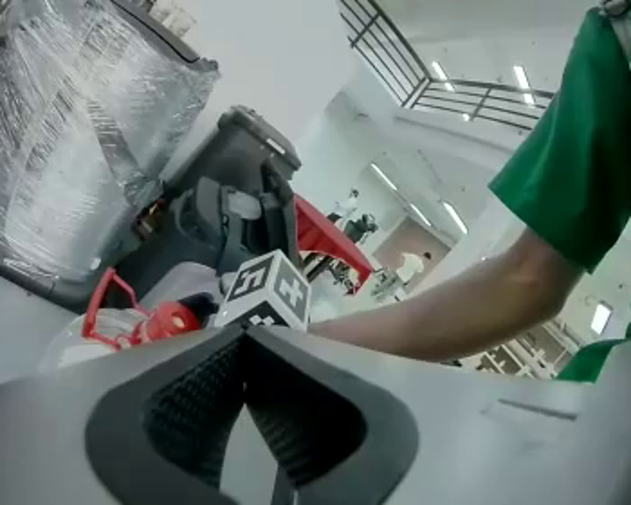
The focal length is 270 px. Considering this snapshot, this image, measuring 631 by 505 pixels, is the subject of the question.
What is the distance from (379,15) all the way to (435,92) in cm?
169.9

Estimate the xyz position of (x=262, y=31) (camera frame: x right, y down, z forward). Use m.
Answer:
(-0.336, -1.729, 1.668)

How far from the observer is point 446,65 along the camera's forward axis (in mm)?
6346

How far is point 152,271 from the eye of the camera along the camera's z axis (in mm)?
823

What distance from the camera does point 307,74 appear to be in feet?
6.64

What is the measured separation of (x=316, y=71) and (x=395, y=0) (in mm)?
5915

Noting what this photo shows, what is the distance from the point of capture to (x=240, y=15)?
5.006ft

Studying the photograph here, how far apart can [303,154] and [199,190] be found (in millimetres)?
4604

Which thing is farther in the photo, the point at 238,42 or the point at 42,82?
the point at 238,42

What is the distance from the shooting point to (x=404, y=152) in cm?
570.1

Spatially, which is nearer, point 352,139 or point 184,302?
point 184,302

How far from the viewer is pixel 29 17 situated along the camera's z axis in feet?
0.81

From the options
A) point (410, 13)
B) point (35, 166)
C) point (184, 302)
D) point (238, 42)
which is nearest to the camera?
point (184, 302)

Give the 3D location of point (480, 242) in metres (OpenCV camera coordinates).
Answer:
(1.664, -0.047, 2.693)

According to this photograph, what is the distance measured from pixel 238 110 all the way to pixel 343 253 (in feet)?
4.05

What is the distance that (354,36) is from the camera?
11.329 feet

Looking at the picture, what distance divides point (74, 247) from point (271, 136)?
1.15 meters

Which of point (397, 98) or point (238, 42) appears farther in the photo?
point (397, 98)

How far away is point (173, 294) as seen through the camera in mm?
829

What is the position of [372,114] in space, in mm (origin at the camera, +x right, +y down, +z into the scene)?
(1015, -2196, 4140)

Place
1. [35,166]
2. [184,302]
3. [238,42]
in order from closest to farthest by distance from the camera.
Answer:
[184,302], [35,166], [238,42]

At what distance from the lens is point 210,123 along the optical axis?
1930mm

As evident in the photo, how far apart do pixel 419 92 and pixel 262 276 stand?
5.34 meters
